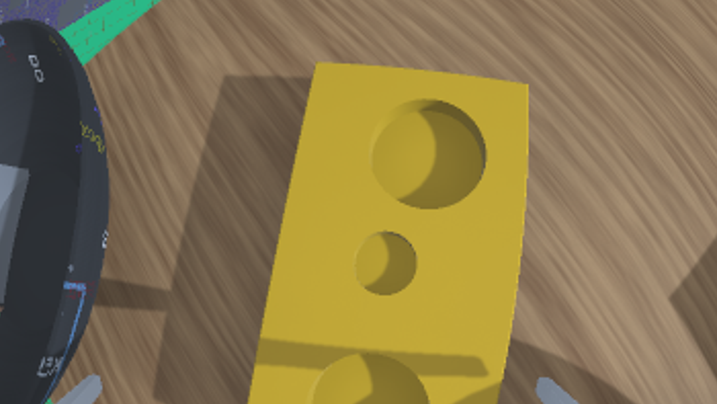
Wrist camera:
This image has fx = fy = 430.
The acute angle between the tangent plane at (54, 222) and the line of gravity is 90°.
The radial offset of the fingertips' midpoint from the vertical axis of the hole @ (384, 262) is 4 centimetres.
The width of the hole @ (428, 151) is 3 centimetres.
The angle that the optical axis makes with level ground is 74°.
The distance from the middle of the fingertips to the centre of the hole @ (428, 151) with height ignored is 7 centimetres.
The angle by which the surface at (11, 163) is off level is 38°.
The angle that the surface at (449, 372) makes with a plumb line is 90°.
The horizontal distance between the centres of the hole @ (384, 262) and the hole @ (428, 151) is 3 centimetres.
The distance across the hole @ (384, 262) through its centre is 2 centimetres.
